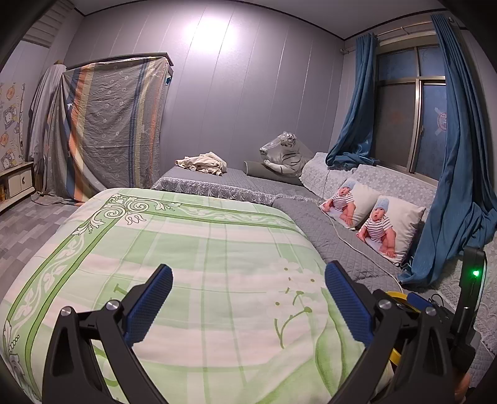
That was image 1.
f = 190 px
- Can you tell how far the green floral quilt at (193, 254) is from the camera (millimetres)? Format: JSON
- {"estimate_mm": 391}
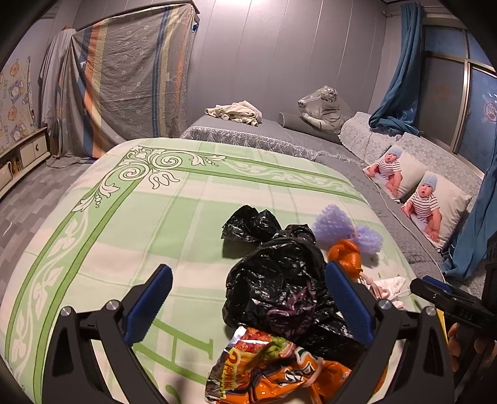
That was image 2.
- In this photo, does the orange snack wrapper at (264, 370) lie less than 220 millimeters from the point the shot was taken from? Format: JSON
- {"estimate": true}
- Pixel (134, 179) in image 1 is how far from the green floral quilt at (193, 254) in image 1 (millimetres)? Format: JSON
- {"estimate_mm": 1702}
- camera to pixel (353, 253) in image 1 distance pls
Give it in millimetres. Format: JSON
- {"estimate_mm": 817}
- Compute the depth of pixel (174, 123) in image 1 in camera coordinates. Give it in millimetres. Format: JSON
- {"estimate_mm": 2014}
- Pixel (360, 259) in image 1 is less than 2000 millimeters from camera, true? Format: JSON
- {"estimate": true}
